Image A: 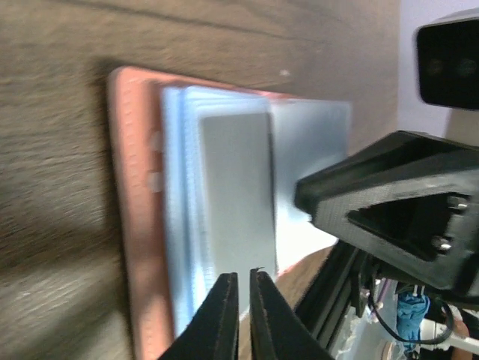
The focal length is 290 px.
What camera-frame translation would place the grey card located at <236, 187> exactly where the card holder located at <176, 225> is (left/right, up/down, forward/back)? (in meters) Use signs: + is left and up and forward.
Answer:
[0.019, -0.011, -0.026]
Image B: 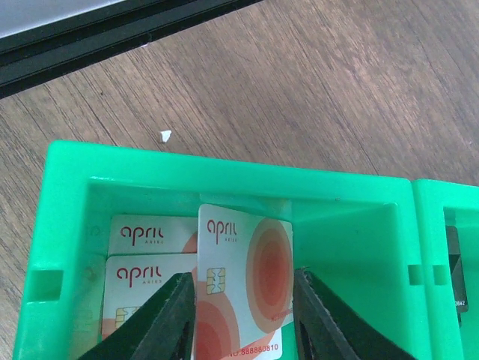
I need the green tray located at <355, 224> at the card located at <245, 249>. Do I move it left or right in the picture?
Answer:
left
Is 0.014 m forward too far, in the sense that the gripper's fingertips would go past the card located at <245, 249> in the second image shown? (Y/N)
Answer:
N
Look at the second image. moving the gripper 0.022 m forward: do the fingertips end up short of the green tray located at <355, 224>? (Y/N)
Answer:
Y
